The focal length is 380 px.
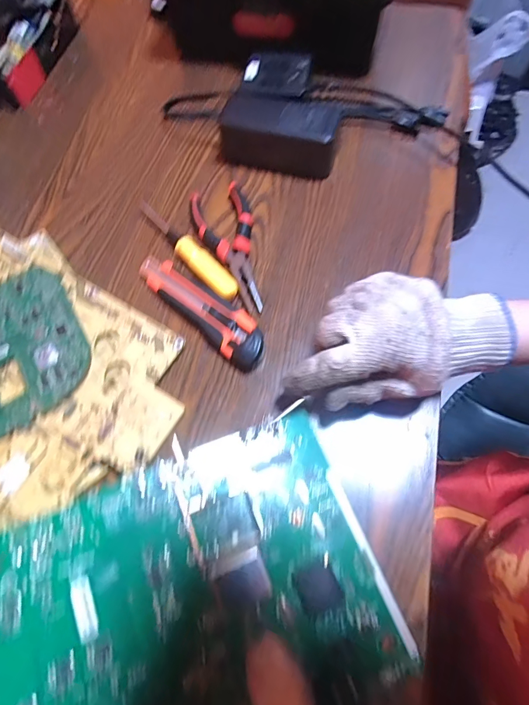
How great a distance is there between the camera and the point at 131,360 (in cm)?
34.5

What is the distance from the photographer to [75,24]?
0.528m

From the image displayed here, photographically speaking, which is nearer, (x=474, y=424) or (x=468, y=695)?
(x=468, y=695)

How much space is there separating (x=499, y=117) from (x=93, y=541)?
1.757 meters

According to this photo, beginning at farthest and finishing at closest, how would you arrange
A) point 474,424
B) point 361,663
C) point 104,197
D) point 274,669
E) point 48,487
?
1. point 474,424
2. point 104,197
3. point 48,487
4. point 361,663
5. point 274,669

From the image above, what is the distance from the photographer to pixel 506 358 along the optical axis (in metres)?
0.277

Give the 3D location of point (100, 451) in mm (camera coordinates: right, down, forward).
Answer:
(-135, 82, 313)

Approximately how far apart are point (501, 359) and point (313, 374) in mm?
138

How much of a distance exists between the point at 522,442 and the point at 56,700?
0.658 metres

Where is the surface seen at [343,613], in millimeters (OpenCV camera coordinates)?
(41, 136, 198)

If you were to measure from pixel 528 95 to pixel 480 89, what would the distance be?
1.361 feet

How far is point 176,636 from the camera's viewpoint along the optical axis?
0.601 feet

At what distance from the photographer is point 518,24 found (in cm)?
108.4

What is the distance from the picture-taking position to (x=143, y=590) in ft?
0.626

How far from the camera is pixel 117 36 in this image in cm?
60.2

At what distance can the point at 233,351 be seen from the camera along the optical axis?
33.7 centimetres

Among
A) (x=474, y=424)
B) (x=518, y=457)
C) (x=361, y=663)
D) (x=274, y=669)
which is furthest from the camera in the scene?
(x=474, y=424)

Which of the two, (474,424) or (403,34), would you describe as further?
(474,424)

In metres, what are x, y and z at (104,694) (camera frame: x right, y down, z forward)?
(-0.072, 0.155, 0.172)

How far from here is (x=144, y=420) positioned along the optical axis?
321 mm

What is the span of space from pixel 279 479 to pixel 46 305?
0.287m

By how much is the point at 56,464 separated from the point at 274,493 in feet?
0.652
